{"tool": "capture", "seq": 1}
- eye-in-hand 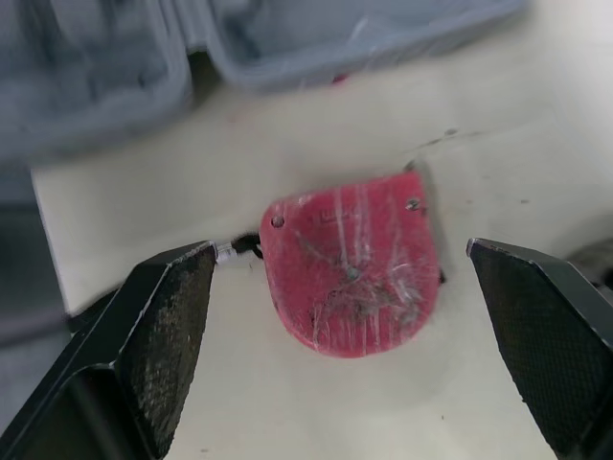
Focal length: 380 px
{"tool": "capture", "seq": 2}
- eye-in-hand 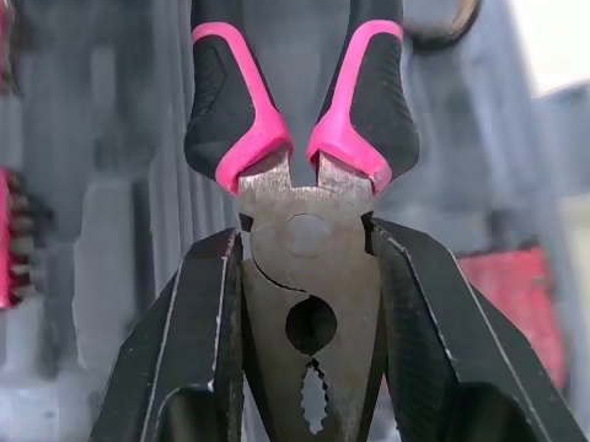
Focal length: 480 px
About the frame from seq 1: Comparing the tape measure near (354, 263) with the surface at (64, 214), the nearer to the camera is the tape measure near (354, 263).
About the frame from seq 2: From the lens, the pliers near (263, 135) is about 9.2 centimetres away.
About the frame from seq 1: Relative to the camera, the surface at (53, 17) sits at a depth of 14.0 centimetres.
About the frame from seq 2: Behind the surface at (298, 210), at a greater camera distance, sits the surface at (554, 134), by 10.5 centimetres.
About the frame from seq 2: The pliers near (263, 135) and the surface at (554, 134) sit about 15.2 centimetres from each other.
